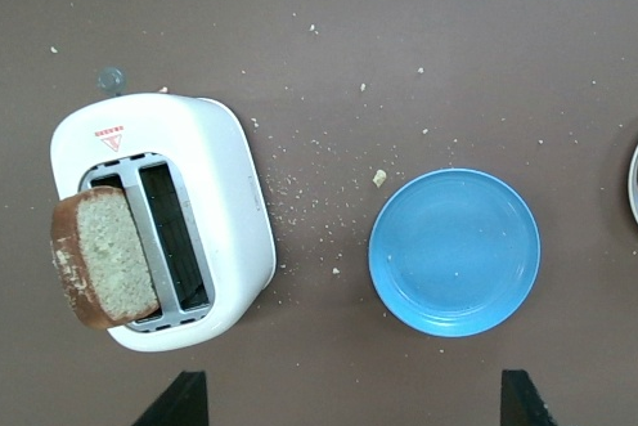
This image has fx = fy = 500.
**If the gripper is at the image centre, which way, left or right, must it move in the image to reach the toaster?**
Left.

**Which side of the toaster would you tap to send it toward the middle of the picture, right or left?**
Left.

